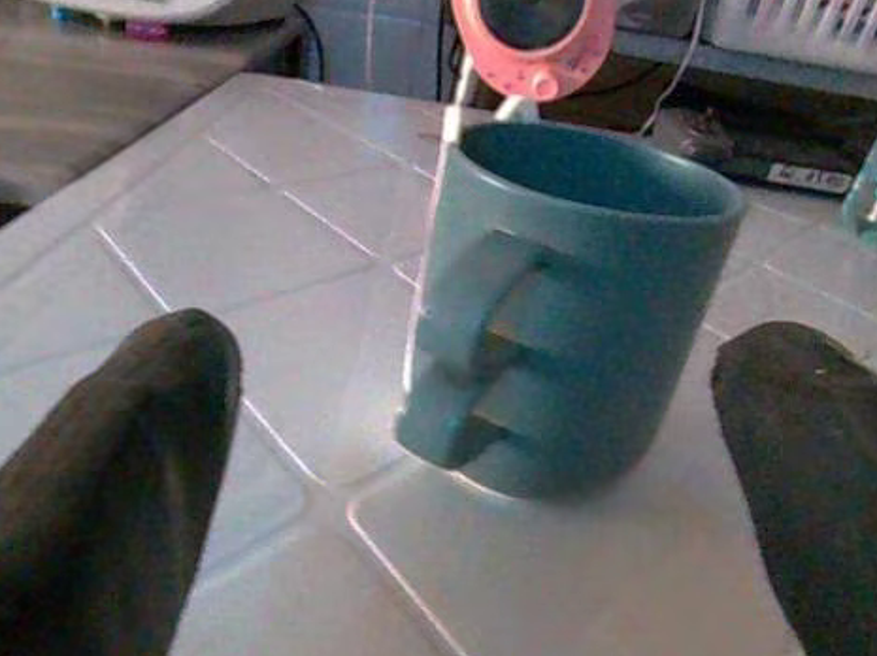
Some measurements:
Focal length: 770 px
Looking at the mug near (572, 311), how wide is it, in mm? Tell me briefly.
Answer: The real-world width of the mug near (572, 311) is close to 75 millimetres.
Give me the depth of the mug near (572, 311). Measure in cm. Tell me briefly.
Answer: Looking through the camera, the mug near (572, 311) is about 18.6 centimetres away.
